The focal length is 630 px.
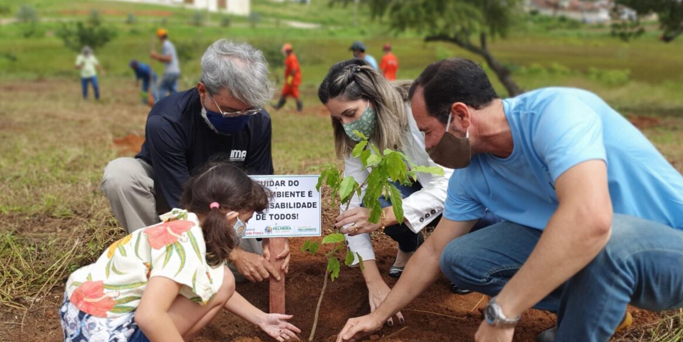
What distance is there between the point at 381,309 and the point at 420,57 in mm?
27513

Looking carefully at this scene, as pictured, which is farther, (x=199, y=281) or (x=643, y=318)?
(x=643, y=318)

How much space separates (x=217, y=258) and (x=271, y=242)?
2.20ft

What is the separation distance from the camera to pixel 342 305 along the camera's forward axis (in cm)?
313

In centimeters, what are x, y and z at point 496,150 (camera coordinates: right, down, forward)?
(54, -7, 218)

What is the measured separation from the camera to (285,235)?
2849 mm

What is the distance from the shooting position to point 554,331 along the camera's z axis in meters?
2.60

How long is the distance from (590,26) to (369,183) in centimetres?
5173

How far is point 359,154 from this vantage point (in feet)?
7.84

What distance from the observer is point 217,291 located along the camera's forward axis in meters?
2.20

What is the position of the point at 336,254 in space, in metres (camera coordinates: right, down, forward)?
(-0.03, 0.47, 3.50)

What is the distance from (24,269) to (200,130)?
119cm

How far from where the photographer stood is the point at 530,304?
6.04 feet

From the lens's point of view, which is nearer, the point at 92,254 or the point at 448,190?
the point at 448,190

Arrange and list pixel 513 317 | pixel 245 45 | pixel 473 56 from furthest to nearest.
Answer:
pixel 473 56, pixel 245 45, pixel 513 317

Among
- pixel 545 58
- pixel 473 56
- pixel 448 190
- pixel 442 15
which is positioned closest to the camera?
pixel 448 190

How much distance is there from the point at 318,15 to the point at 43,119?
56444 mm

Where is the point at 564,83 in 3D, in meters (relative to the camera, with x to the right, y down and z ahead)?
(7.45, -2.94, 21.00)

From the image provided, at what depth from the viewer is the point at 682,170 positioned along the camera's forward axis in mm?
7165

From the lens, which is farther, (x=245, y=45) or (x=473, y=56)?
(x=473, y=56)

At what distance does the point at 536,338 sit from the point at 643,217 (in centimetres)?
87

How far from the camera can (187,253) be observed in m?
2.05

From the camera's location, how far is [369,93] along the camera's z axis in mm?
2806
